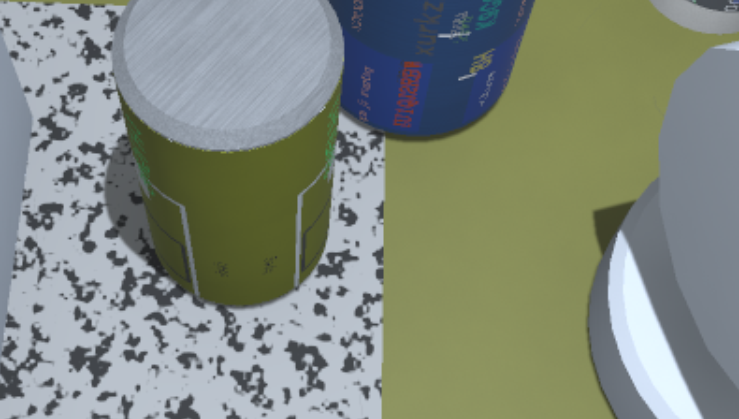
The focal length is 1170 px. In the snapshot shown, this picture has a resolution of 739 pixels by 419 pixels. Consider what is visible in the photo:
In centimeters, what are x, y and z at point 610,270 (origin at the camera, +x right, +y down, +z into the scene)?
(8.2, 2.1, 40.6)

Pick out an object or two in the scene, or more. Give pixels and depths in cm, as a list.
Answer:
- can (232,122): 31.5 cm

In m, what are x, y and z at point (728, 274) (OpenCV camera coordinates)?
(0.099, 0.018, 0.334)

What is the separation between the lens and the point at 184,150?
0.319 metres

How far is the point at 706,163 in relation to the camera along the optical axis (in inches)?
13.08

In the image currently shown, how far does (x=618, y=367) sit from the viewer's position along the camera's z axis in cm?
39.6

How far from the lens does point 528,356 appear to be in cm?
42.3

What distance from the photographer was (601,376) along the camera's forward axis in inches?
16.30

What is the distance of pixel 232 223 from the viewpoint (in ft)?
1.168

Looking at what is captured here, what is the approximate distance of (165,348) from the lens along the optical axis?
1.352 ft

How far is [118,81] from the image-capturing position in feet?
1.057
